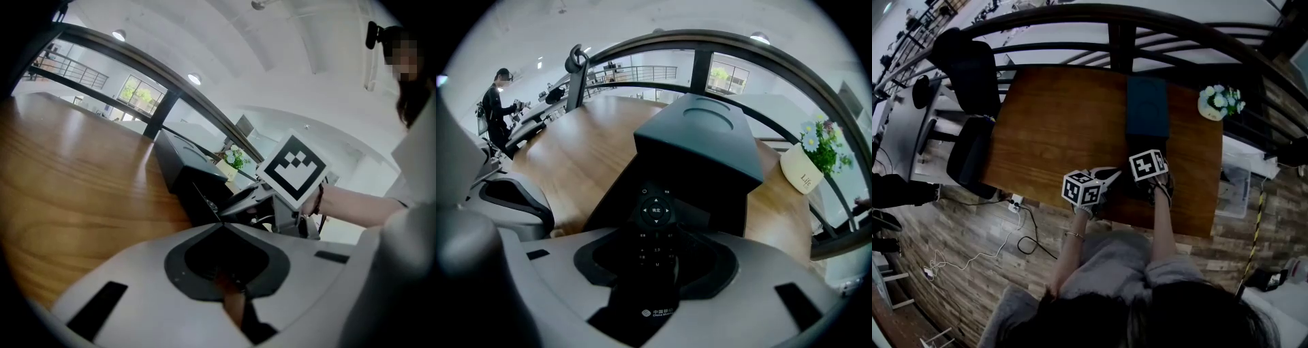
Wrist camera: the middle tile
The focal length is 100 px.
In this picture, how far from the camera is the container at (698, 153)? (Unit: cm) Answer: roughly 9.3 cm
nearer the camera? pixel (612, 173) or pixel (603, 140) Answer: pixel (612, 173)
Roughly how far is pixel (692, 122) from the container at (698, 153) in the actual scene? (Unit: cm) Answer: roughly 6.0 cm
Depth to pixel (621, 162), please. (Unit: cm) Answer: roughly 17.8 cm
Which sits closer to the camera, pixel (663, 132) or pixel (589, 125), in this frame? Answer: pixel (663, 132)
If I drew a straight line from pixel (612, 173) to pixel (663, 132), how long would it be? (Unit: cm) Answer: roughly 10.7 cm
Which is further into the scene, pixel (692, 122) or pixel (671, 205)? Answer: pixel (692, 122)
